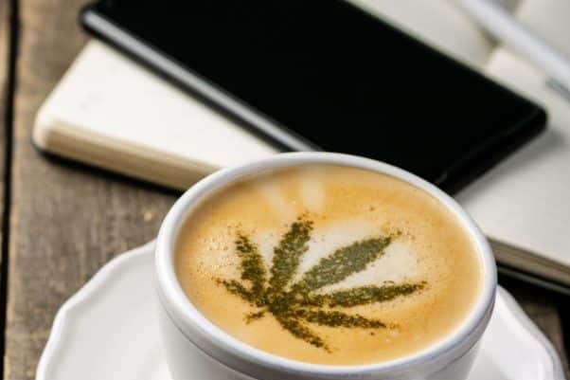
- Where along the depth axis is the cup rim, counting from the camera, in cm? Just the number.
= 43.2
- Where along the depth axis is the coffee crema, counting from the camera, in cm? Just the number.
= 47.4
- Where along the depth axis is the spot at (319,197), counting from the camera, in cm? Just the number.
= 49.2
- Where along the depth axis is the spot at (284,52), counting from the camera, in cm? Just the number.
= 62.8
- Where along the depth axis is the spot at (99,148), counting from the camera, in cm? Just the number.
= 61.2
